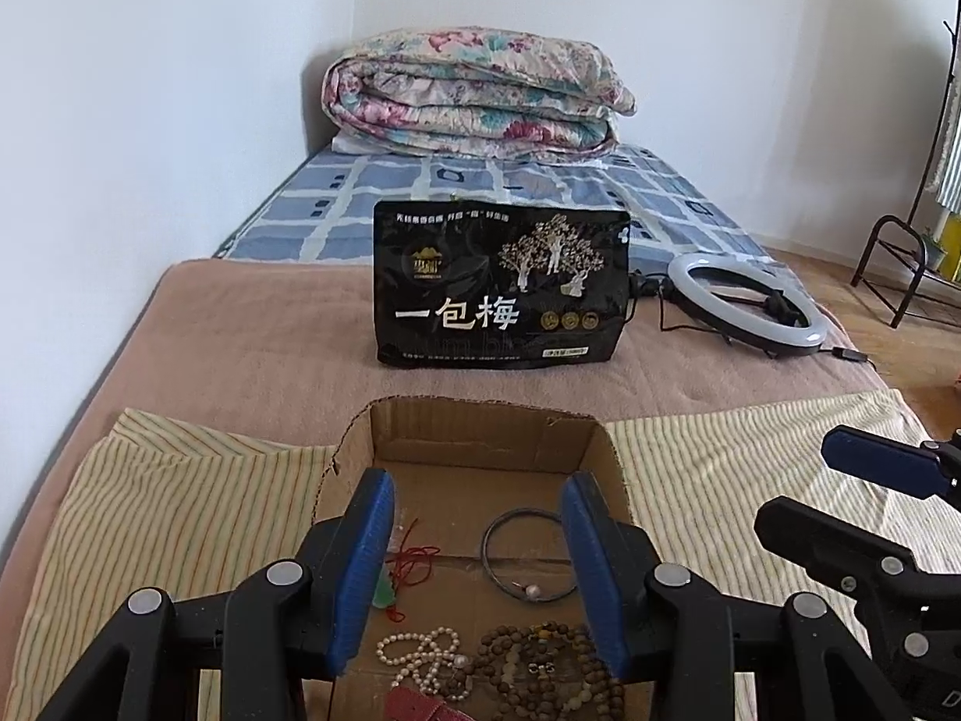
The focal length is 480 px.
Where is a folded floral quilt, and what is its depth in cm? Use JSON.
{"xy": [476, 95], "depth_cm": 99.7}
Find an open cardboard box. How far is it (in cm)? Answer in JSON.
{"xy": [348, 450], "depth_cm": 29.3}
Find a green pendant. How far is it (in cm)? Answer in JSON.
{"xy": [398, 570], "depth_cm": 27.9}
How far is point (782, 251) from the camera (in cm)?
173.9
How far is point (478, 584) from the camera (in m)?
0.278
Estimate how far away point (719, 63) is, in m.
1.302
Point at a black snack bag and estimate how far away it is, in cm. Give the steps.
Position in the image: (500, 285)
Opposite edges: (504, 204), (504, 367)
Apparent size = 367 - 204 = 163 px
Physical size ~ 15.0 cm
Distance = focal length * physical size / apparent size = 480 * 15.0 / 163 = 44.2 cm
